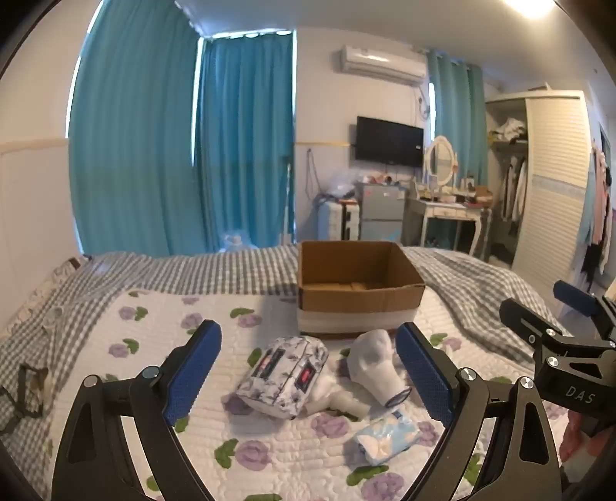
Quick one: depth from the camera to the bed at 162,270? 617 millimetres.
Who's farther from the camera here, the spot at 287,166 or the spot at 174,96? The spot at 287,166.
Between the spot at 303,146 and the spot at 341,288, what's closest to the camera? The spot at 341,288.
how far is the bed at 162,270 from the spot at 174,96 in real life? 1560 millimetres.
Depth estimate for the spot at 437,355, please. 82 millimetres.
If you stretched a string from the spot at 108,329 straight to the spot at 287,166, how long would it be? 2081 millimetres.
